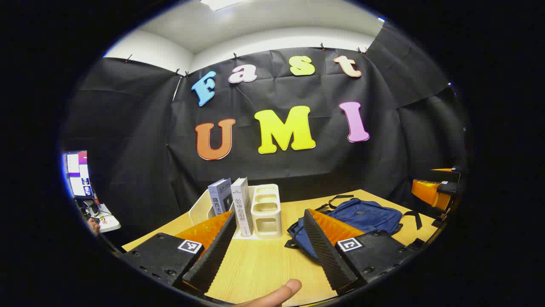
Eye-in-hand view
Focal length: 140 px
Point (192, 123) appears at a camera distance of 83.4 cm.
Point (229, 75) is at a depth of 83.4 cm.
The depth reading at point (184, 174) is 81.9 cm.
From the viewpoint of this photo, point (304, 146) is 75.9 cm away.
